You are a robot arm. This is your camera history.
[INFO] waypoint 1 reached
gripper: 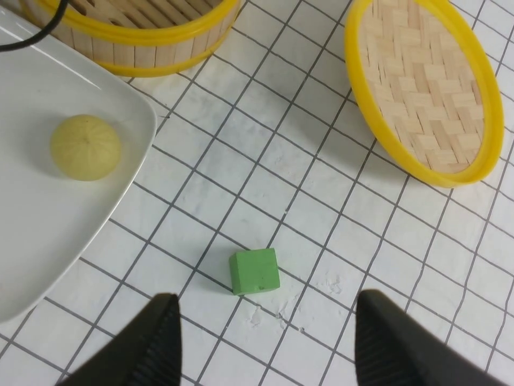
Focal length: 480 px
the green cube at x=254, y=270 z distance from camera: 0.404 meters
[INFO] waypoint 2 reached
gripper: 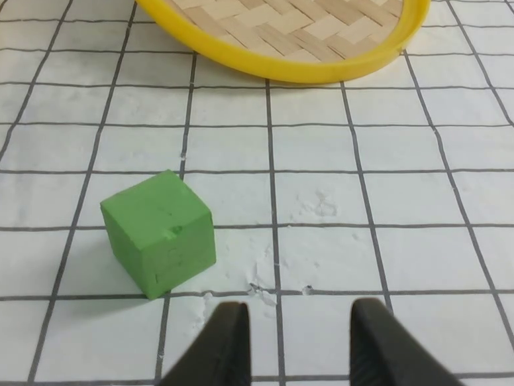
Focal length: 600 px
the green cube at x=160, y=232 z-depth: 0.241 meters
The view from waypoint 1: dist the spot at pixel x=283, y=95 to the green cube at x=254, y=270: 0.201 meters
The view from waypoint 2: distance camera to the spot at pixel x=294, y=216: 0.298 meters
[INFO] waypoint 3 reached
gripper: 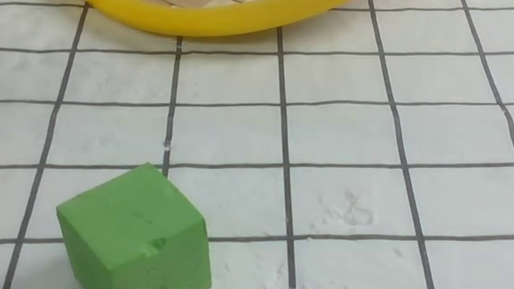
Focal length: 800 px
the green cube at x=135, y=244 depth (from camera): 0.241 meters
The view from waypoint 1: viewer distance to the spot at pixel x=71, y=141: 0.395 meters
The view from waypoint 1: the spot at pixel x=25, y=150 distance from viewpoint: 0.420 meters
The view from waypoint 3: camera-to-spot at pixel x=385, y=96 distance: 0.358 meters
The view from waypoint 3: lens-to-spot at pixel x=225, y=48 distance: 0.387 meters
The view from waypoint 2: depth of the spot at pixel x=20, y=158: 0.328 meters
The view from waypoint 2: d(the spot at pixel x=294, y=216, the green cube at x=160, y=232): 0.081 meters
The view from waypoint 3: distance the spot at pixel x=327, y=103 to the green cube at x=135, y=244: 0.140 meters
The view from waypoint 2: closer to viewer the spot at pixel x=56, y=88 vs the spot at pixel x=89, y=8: The spot at pixel x=56, y=88
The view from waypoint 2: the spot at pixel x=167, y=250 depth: 0.246 meters
